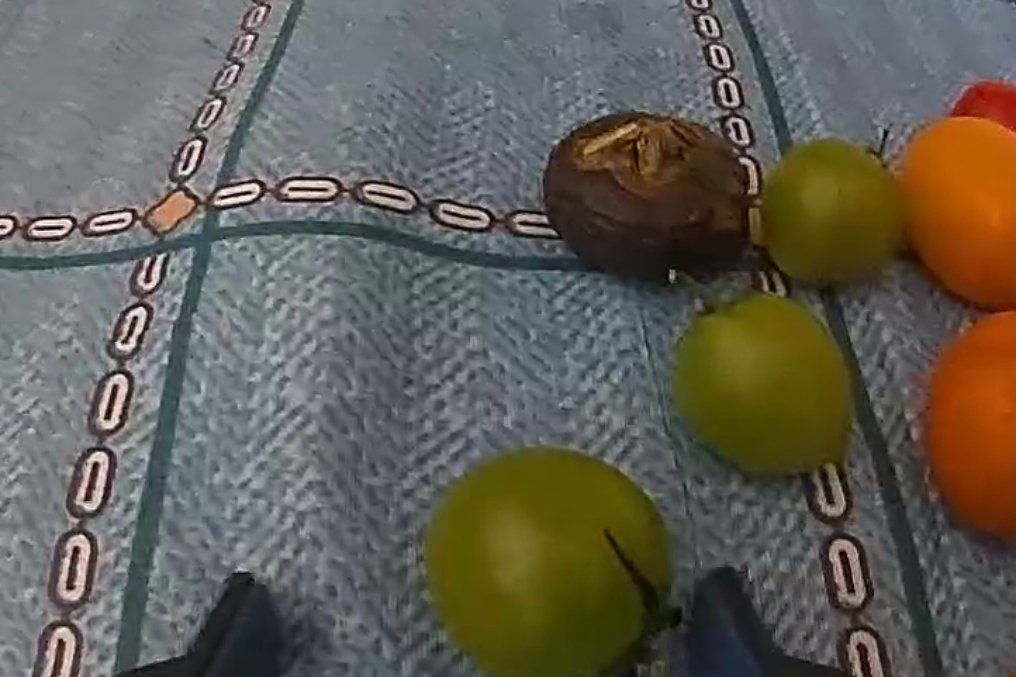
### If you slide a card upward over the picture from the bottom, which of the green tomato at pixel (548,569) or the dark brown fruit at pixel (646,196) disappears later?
The dark brown fruit

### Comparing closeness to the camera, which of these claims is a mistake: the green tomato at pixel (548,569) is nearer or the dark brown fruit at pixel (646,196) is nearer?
The dark brown fruit is nearer

